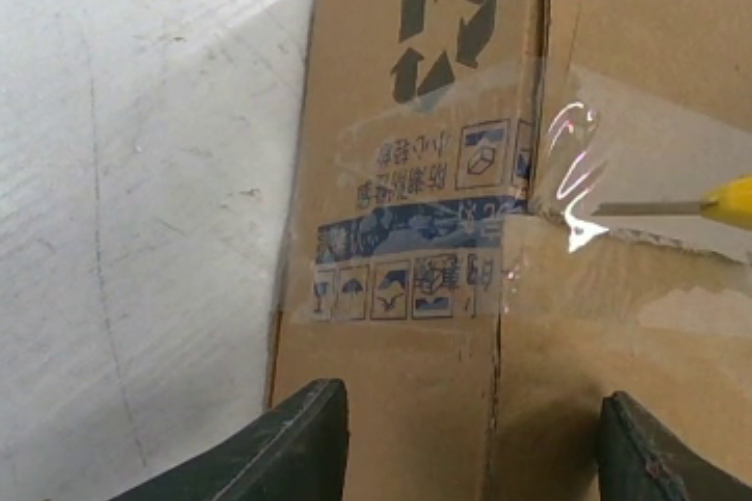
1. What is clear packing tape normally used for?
It is used for sealing boxes and packages shut.
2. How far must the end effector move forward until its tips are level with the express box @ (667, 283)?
About 3 cm
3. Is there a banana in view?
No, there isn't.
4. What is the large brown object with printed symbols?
It is a cardboard box.
